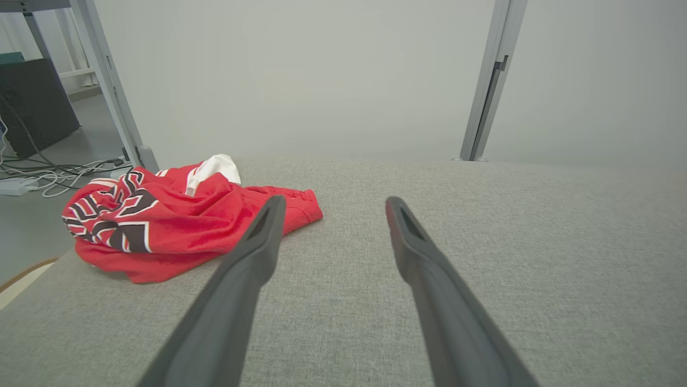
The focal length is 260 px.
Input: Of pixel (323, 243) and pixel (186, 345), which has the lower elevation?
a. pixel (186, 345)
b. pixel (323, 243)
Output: b
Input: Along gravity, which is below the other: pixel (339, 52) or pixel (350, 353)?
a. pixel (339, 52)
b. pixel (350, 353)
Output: b
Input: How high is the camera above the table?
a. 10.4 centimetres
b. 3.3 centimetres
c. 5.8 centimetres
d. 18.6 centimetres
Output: d
